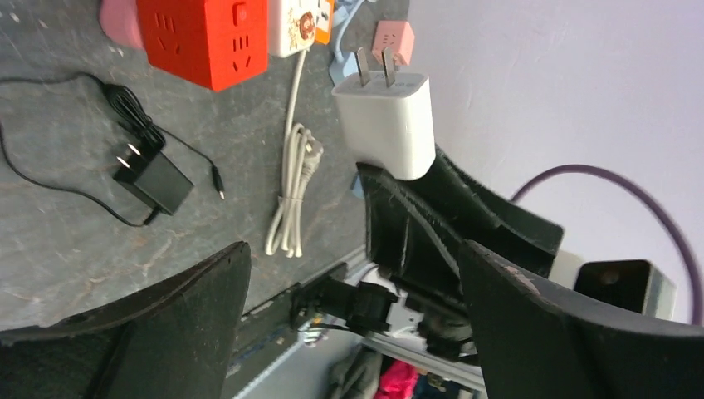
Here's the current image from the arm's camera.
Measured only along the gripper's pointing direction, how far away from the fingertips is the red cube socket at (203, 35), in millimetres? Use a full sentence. Projected onto the approach axis, the distance from the fingertips to the red cube socket at (203, 35) comes to 133 mm.
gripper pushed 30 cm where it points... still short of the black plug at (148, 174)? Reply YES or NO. NO
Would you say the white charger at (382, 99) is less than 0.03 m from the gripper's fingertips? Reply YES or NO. NO
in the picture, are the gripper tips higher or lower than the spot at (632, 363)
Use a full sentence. The gripper tips are higher in the picture.
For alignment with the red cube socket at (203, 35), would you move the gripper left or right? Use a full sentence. Horizontally, the red cube socket at (203, 35) is offset from the gripper to the left.
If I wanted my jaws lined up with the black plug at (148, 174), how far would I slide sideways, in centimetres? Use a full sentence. Centering the tool tip on the black plug at (148, 174) calls for a sideways translation of 15.9 cm to the left.
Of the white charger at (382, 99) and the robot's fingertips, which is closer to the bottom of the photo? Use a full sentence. The robot's fingertips are closer to the bottom edge than the white charger at (382, 99).
